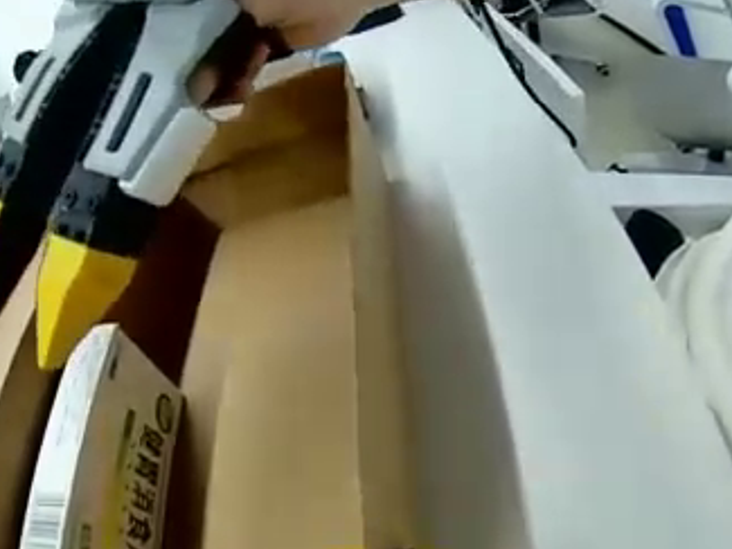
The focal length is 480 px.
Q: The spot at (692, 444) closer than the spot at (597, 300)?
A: yes
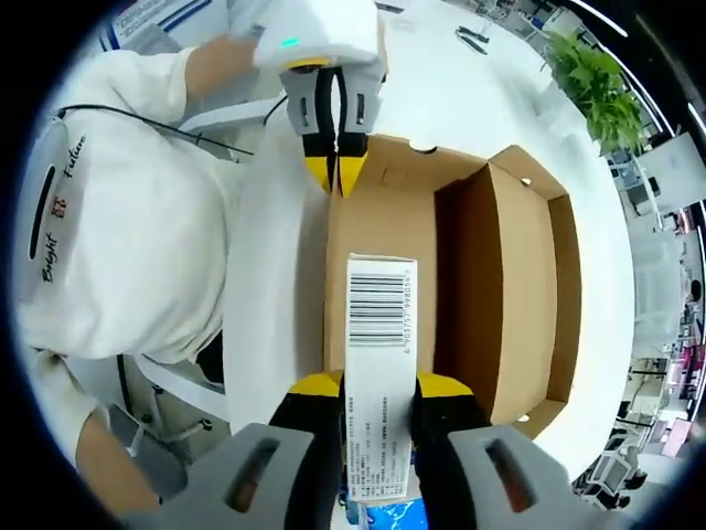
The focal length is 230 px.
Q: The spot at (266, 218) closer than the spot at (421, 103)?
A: yes
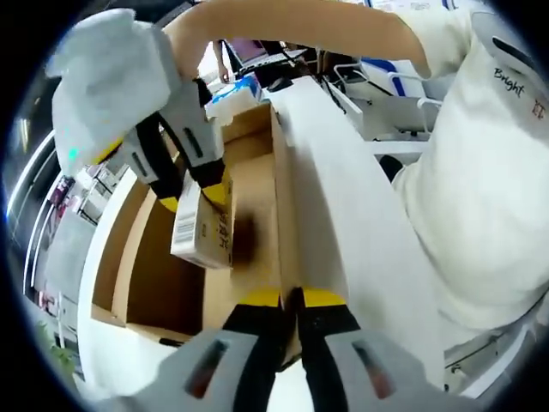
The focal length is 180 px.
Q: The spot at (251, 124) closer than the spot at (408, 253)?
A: no
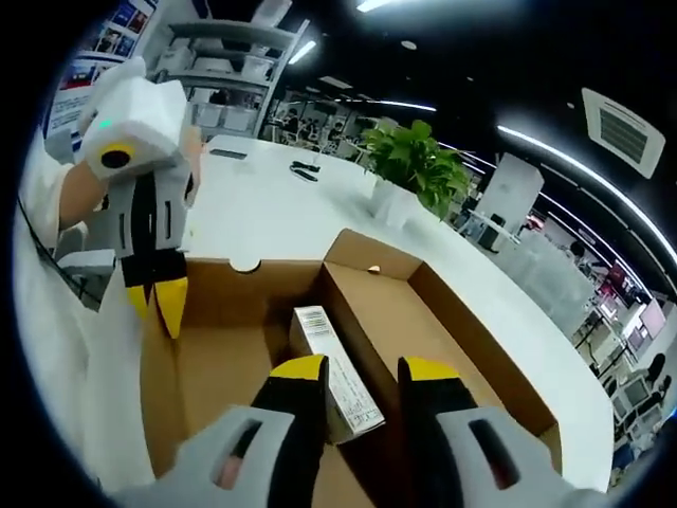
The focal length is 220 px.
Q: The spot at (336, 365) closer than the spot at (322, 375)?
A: no
